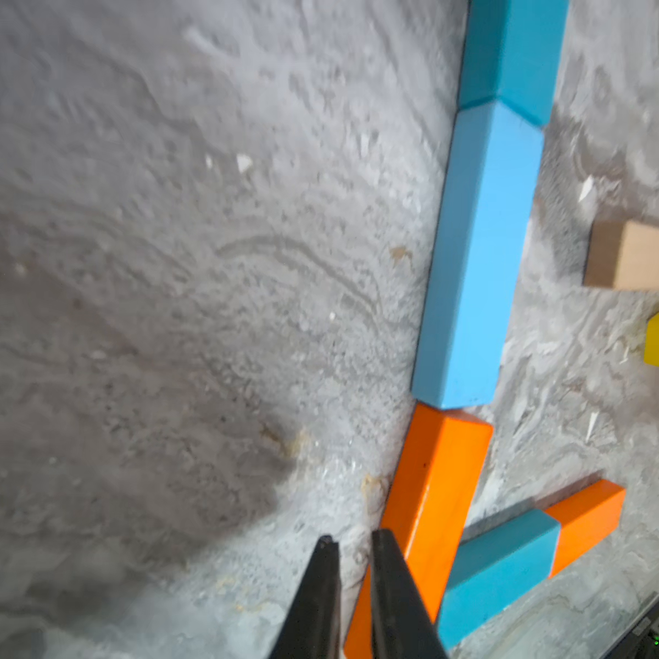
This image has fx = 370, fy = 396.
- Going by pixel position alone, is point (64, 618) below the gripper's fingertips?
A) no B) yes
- B)
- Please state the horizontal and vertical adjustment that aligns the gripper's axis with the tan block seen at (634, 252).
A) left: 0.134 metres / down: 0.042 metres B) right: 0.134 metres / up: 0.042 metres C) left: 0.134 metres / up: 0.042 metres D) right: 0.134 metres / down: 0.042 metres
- B)
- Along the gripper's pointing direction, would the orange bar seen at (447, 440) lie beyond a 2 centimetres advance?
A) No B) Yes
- B)
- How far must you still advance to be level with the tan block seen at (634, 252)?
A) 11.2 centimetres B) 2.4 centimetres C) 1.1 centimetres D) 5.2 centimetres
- A)
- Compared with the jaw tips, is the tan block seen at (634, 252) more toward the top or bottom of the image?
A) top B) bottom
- A)
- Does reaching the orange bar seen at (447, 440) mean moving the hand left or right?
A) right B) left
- A)
